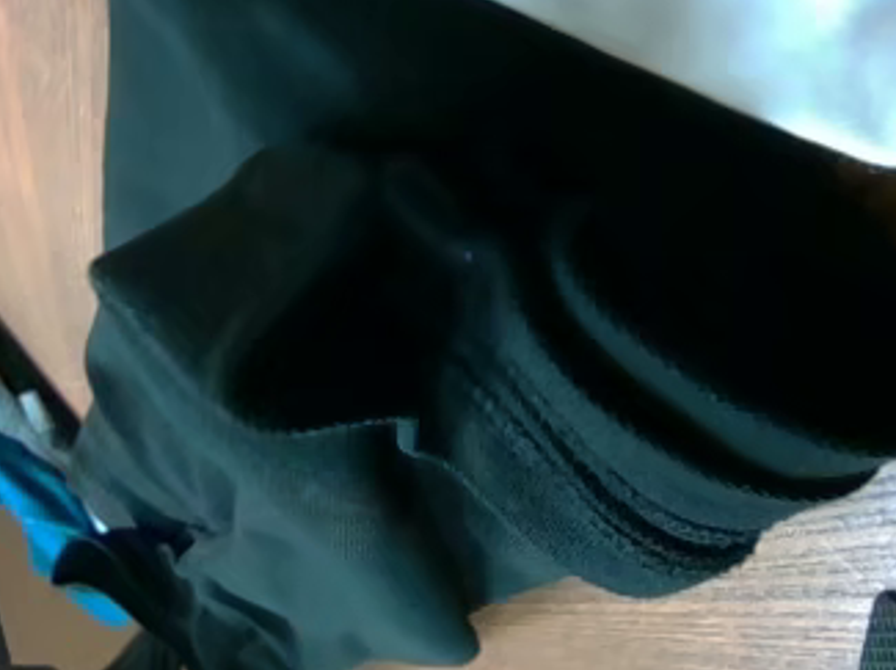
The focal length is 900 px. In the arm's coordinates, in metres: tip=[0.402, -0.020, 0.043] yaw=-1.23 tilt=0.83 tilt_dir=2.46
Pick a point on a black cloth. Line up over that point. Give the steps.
Black cloth: at (522, 332)
Where the gripper would land: (601, 477)
Gap right in the picture ≈ -0.008 m
Gap up in the picture ≈ 0.026 m
Picture right, in the arm's axes = (cos(yaw), sin(yaw)) = (cos(-1.23), sin(-1.23)) = (0.334, -0.942)
Picture up, in the arm's axes = (-sin(yaw), cos(yaw)) = (0.942, 0.334)
Move = gap right × picture right + gap up × picture up = -0.008 × (0.334, -0.942) + 0.026 × (0.942, 0.334) = (0.022, 0.016) m
New position = tip + move = (0.402, -0.020) + (0.022, 0.016) = (0.424, -0.004) m
Distance to move = √(0.022² + 0.016²) = 0.027 m
Lined up to begin with (within 0.02 m)? 0.027 ≥ 0.02, so no
